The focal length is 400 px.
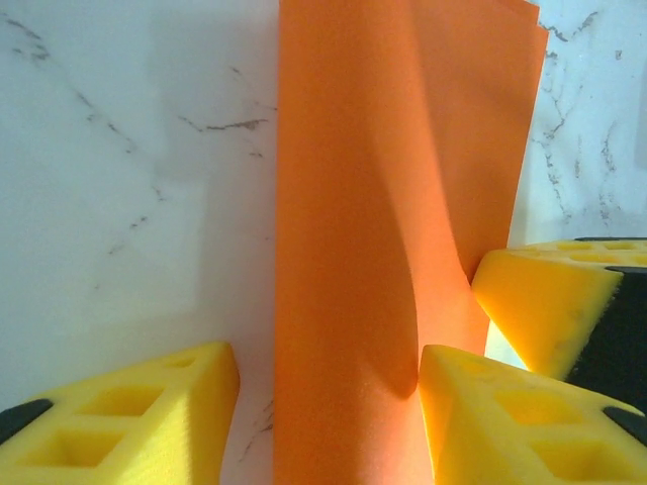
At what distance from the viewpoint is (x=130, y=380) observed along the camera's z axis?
7.1cm

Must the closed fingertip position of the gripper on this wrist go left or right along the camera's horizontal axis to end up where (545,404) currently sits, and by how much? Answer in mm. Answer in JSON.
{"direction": "right", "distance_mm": 37}

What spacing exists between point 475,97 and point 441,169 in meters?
0.023

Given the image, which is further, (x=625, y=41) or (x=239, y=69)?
(x=625, y=41)

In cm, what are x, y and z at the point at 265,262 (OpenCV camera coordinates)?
(-1.3, 0.5, 9.2)

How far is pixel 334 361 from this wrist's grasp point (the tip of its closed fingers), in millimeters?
4

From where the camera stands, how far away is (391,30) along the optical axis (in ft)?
0.286

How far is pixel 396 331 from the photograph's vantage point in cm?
10.6

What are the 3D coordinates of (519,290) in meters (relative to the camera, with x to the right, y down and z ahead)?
(0.054, 0.014, 0.107)

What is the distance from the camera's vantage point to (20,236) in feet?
0.225

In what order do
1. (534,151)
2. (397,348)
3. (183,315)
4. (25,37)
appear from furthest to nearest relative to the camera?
(534,151)
(397,348)
(183,315)
(25,37)

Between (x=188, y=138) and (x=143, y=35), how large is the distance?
1.9 cm

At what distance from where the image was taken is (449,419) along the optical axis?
0.240 feet

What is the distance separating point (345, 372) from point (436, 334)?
3.4 cm

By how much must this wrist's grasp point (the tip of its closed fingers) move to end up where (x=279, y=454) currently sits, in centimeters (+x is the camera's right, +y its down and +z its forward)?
(-1.2, 2.6, 0.7)

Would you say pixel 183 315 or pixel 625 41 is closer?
pixel 183 315

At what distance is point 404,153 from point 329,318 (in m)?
0.044

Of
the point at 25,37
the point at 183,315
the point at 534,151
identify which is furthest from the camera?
the point at 534,151

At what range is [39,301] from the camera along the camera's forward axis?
0.236ft

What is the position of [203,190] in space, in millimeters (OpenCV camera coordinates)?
(-25, -10, 82)

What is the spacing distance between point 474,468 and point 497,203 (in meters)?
0.084

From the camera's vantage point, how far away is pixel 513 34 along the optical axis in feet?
0.366

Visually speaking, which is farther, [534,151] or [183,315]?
[534,151]

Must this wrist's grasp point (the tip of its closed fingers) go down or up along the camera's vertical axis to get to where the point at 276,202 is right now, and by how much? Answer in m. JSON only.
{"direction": "up", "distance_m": 0.038}

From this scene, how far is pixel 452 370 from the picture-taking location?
2.95 inches

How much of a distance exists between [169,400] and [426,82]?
89 millimetres

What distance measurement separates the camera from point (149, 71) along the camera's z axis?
0.239 feet
